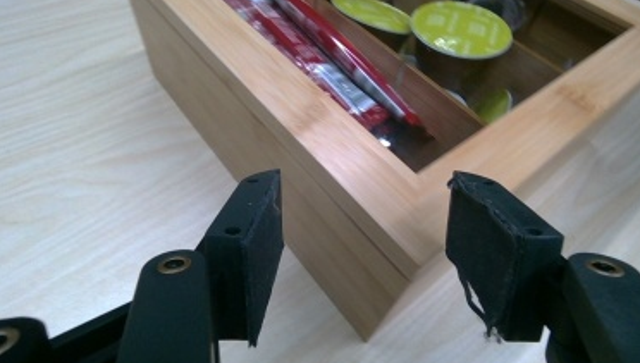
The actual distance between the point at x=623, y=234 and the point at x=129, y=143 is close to 12.2 inches.
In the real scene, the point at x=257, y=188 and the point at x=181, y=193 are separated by 5.5 inches, point to point.
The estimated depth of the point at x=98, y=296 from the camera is 7.1 inches.
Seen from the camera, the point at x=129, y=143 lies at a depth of 9.2 inches.
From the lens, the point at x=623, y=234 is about 8.7 inches away.
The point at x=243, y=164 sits 7.7 inches from the camera.
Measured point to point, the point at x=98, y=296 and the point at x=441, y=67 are 8.0 inches apart.
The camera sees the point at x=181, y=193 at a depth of 8.5 inches.
